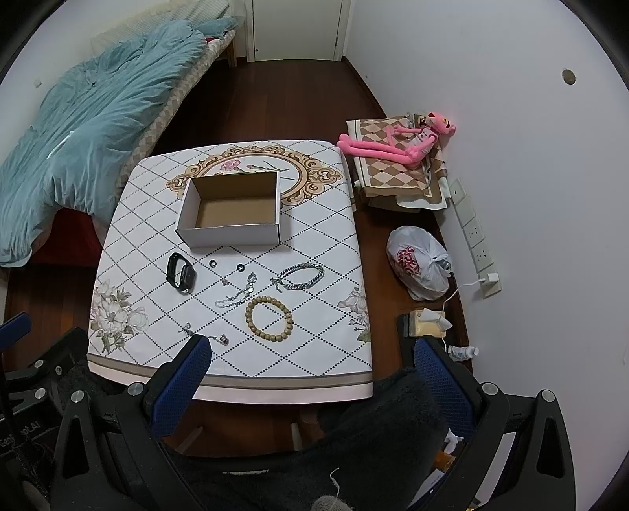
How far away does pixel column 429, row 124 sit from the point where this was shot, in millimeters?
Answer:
Roughly 726mm
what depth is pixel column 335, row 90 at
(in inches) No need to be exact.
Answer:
Roughly 58in
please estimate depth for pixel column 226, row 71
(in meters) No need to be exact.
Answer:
Roughly 1.59m
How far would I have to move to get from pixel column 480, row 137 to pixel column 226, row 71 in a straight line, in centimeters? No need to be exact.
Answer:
Roughly 219cm
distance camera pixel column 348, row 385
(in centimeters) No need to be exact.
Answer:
Roughly 35cm
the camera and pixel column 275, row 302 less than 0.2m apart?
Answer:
No
